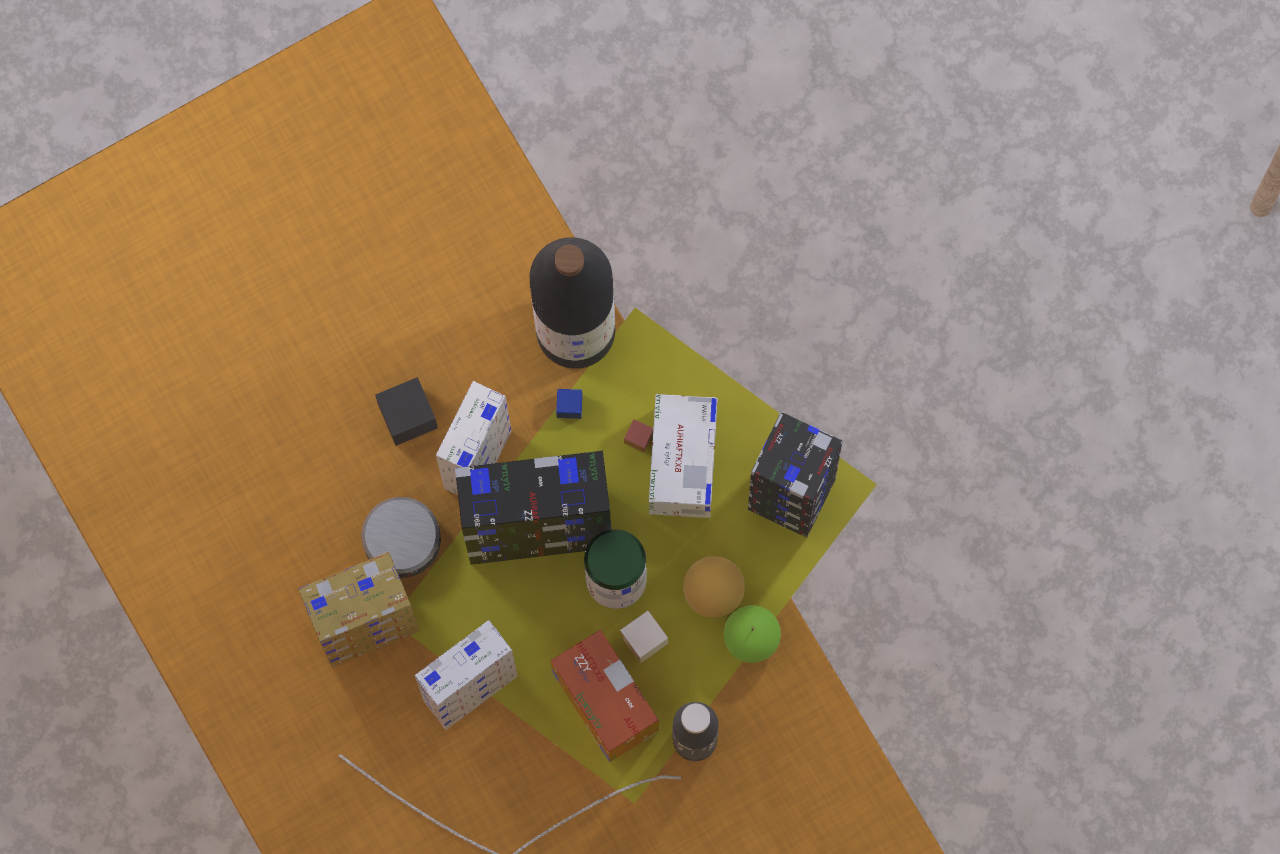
the spot at x=286, y=647 distance to camera (m): 4.67
the box seen at x=794, y=474 distance to camera (m): 4.50
the ball seen at x=714, y=586 distance to camera (m): 4.62
the spot at x=304, y=603 distance to camera (m): 4.52
the spot at x=569, y=350 distance to camera (m): 4.65
the spot at x=604, y=722 distance to camera (m): 4.57
